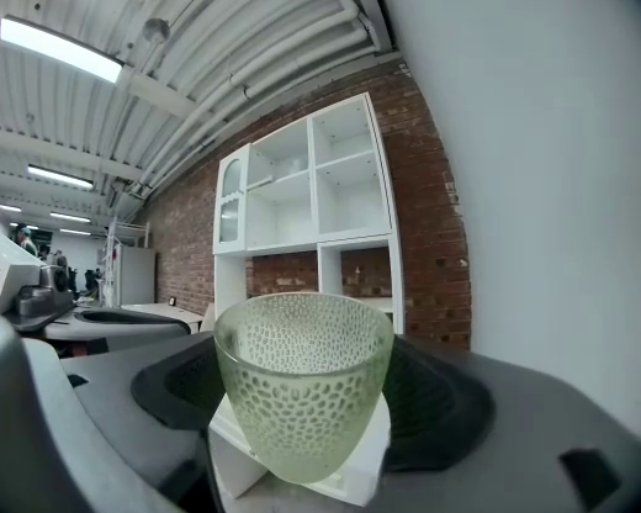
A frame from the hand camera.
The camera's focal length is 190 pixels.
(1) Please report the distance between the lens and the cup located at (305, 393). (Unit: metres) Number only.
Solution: 0.051
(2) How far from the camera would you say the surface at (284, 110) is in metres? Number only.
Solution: 1.281
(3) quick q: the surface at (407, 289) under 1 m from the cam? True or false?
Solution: true
